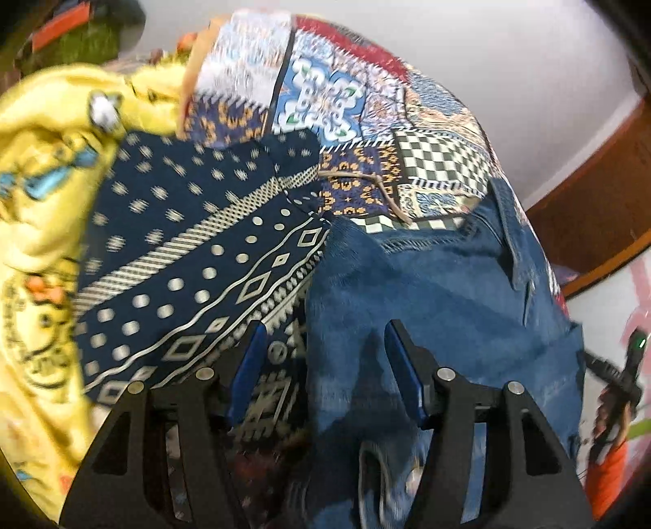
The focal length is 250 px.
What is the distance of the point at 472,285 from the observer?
18.8 cm

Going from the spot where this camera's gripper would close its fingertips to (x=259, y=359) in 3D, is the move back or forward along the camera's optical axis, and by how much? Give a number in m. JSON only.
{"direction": "back", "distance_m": 0.034}

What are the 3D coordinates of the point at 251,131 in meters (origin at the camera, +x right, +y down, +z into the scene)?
(-0.088, -0.153, 0.253)

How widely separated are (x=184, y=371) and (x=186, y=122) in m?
0.254

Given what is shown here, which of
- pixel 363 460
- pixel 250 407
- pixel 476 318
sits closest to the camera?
pixel 363 460

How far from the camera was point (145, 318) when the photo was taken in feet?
0.394

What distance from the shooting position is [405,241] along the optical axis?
20.2 centimetres

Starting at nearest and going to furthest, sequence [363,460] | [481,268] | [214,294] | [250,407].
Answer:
[363,460]
[250,407]
[214,294]
[481,268]

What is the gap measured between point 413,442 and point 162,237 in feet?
0.648

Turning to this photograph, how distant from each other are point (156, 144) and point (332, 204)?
0.631 feet

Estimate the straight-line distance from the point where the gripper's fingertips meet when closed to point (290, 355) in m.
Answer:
0.030

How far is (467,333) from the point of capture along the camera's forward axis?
166 millimetres

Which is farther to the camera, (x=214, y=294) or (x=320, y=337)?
(x=214, y=294)

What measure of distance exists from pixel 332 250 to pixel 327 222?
89 millimetres

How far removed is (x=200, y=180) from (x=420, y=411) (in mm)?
209

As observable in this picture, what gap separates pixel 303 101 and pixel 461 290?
0.941 ft

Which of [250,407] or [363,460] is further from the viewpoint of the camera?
[250,407]

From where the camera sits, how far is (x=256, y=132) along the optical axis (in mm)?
257

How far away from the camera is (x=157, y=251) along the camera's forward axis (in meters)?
0.139

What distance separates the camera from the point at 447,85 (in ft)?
3.155

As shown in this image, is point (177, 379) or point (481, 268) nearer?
point (177, 379)

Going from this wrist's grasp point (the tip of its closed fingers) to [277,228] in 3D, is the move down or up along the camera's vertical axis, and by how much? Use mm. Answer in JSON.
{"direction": "up", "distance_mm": 62}

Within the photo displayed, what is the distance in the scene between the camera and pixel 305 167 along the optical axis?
0.821ft

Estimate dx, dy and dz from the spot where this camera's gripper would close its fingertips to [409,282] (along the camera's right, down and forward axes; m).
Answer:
(0.056, -0.022, 0.032)

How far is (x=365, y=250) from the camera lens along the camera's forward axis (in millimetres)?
137

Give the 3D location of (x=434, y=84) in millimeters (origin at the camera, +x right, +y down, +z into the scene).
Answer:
(229, -379, 395)

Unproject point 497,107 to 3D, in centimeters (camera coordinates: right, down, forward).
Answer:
(101.3, -92.6, 100.9)
